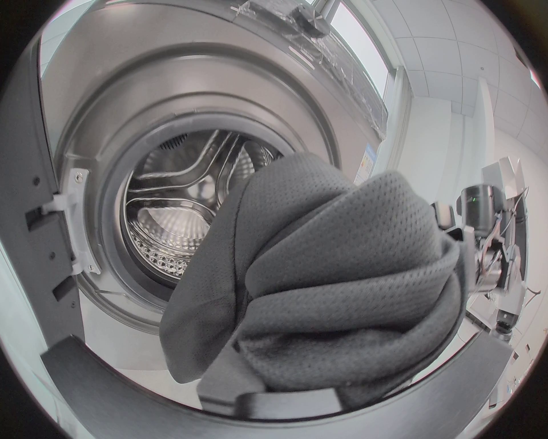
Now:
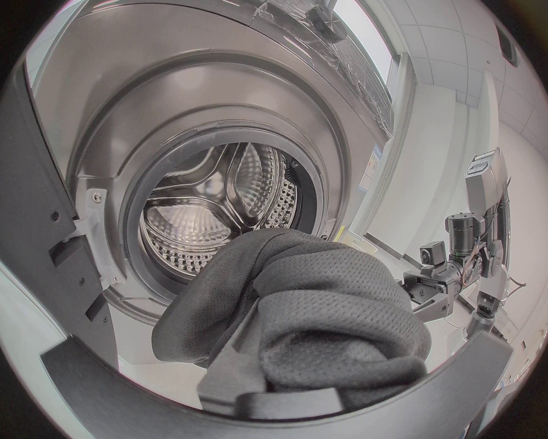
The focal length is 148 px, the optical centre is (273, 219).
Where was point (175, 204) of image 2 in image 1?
[167, 206]
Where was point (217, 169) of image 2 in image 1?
[209, 172]
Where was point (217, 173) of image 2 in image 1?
[209, 177]
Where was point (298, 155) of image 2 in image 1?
[281, 146]
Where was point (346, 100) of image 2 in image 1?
[332, 95]
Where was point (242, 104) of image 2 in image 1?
[223, 93]
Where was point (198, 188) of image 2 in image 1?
[189, 191]
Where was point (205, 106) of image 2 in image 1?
[186, 94]
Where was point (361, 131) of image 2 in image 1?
[351, 128]
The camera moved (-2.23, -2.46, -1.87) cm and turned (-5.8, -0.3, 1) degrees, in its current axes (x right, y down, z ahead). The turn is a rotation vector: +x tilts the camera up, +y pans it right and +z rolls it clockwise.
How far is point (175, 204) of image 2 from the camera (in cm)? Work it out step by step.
Same point in image 1: (167, 206)
Lens distortion: too large to triangulate
Depth ≈ 38.9 cm
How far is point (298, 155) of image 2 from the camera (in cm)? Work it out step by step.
Same point in image 1: (281, 146)
Lens distortion: small
With the camera's turn undone = (281, 146) rotated by (5.8, 0.3, -1) degrees = (281, 126)
Disparity in y = 126 - 155 = -29 px
Pixels from centre = 126 - 219 = -93 px
Depth = (focal length × move down - pixels from centre × move ahead) / disparity = (148 × (-2.46) - (-93) × (-1.87)) / (-29) = (-364.08 - 173.91) / (-29) = -537.99 / (-29) = 18.6 cm
